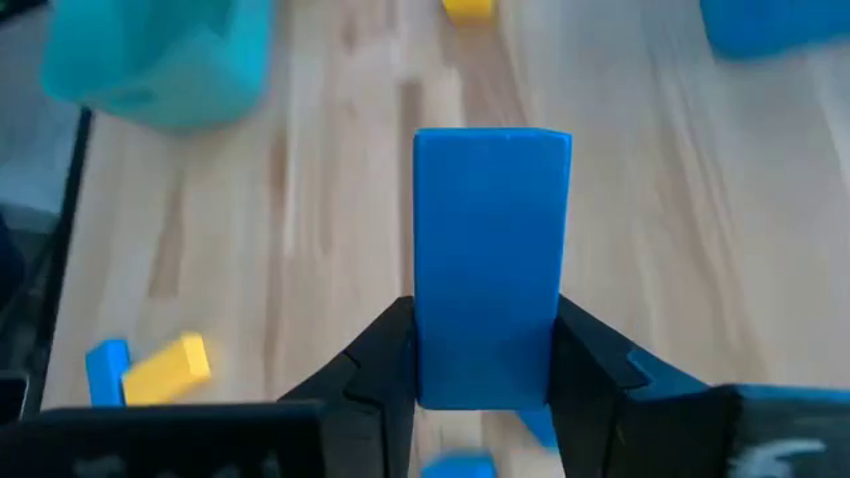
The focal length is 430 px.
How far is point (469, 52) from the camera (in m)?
0.279
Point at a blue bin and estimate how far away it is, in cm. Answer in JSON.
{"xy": [146, 40], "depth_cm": 37.3}
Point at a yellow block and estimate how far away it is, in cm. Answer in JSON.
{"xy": [173, 372], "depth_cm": 28.3}
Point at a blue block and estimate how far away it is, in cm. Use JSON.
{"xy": [492, 173], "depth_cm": 8.1}
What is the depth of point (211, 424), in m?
0.036
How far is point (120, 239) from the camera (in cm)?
35.5
